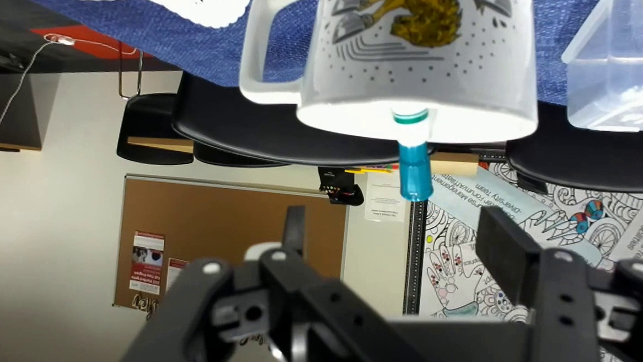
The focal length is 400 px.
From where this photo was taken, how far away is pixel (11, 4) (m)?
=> Its depth is about 2.047 m.
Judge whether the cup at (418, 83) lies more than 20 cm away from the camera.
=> no
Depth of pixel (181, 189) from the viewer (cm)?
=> Depth: 281.8 cm.
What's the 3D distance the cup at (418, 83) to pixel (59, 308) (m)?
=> Looks like 3.694 m.
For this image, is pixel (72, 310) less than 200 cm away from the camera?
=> no
